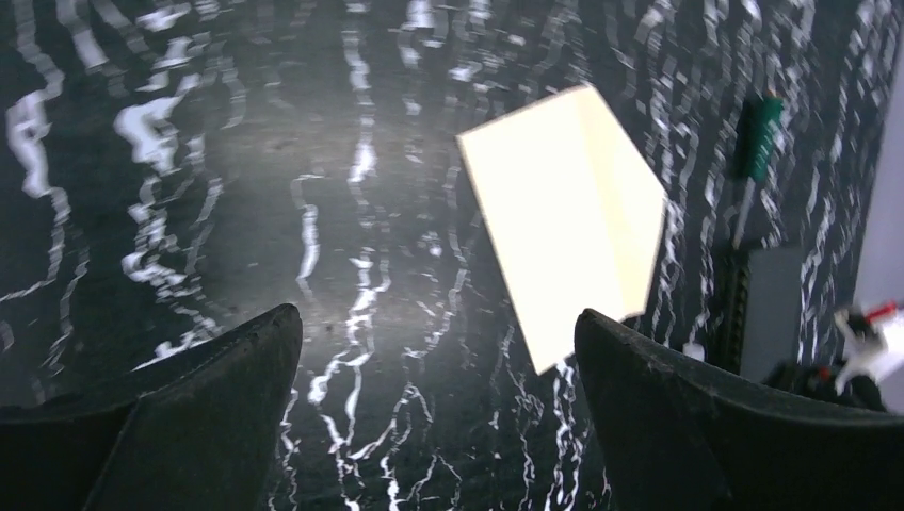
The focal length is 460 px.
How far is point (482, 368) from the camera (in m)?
0.386
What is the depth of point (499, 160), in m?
0.360
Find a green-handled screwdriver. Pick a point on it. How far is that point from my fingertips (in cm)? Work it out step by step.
Where the fingertips would meet: pixel (436, 314), depth ~ 14.9 cm
Green-handled screwdriver: pixel (767, 116), depth ~ 46.8 cm
Ahead = object depth - fingertip depth = 46.8 - 14.9 = 31.9 cm
Right of the fingertips ~ 33.5 cm
Down from the fingertips ~ -16.5 cm
Total distance = sqrt(ahead**2 + right**2 + down**2) = sqrt(31.9**2 + 33.5**2 + (-16.5)**2) = 49.1 cm
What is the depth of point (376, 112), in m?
0.313
